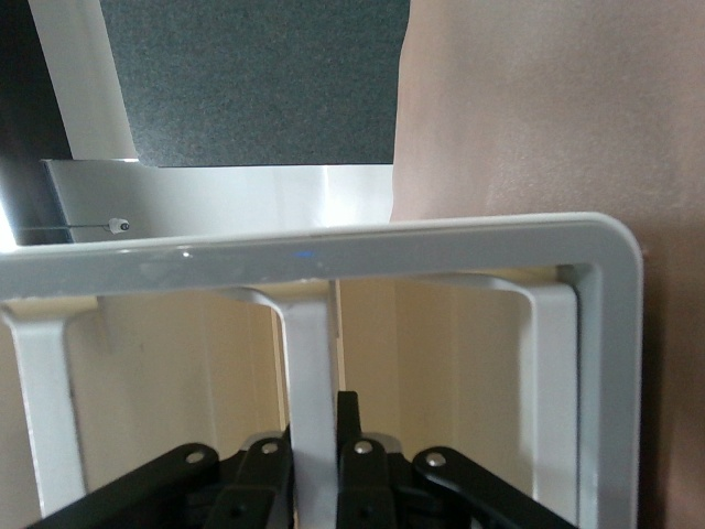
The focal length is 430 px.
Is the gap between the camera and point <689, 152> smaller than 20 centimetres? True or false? true
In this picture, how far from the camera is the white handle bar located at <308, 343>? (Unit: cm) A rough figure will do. 11 centimetres
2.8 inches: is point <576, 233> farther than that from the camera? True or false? true
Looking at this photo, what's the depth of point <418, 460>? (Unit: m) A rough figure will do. 0.11 metres
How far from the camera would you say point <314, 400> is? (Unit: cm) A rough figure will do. 11 centimetres
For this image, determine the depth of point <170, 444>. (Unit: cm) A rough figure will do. 16 centimetres
